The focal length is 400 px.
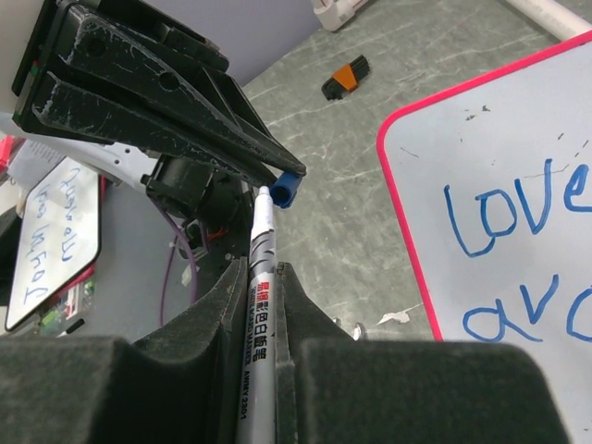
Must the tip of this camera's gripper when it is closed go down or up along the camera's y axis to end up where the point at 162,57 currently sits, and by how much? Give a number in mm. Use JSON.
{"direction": "up", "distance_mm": 98}

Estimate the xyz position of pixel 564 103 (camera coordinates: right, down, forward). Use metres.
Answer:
(0.164, -0.073, 0.249)

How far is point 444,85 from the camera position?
0.503 m

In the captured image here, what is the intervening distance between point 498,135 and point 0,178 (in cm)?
141.9

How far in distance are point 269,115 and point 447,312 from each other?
0.462 m

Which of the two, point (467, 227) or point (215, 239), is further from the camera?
point (215, 239)

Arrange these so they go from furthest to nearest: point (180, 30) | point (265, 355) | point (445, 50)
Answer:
point (445, 50) → point (180, 30) → point (265, 355)

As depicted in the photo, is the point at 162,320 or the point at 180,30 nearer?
the point at 180,30

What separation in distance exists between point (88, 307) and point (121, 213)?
0.186m

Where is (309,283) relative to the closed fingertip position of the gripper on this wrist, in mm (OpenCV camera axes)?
(28, 57, 341)

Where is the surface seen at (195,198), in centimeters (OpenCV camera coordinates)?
(-12.9, -3.0, 50.8)

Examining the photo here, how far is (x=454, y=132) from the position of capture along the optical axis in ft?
0.917

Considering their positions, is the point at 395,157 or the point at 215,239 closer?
the point at 395,157

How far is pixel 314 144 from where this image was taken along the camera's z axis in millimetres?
580

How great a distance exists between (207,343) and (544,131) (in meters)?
0.264

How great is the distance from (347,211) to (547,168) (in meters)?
0.263

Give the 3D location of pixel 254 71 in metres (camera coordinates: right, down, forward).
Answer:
(-0.078, -0.281, 0.744)

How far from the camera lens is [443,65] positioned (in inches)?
20.36

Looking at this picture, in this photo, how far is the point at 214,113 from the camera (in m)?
0.191

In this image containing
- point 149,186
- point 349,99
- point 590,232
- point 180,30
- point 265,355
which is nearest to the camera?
point 265,355

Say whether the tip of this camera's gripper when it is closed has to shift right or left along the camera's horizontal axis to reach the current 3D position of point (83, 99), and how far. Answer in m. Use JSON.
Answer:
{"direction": "left", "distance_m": 0.079}

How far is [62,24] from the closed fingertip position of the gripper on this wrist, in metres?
0.128

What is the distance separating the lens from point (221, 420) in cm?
7.7

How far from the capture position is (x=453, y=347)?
3.5 centimetres

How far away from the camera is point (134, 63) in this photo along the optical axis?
0.552 ft

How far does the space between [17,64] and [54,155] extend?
39.17 inches

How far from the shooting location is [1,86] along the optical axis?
16.4 centimetres
